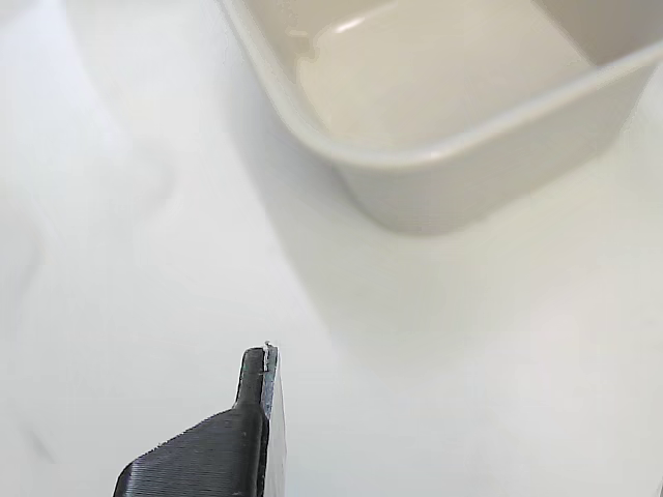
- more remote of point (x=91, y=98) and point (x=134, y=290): Point (x=91, y=98)
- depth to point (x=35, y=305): 13.5 inches
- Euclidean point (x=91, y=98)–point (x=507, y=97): 9.6 inches
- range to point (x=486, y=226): 12.8 inches
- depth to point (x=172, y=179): 14.4 inches
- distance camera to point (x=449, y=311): 12.3 inches
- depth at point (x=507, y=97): 14.1 inches
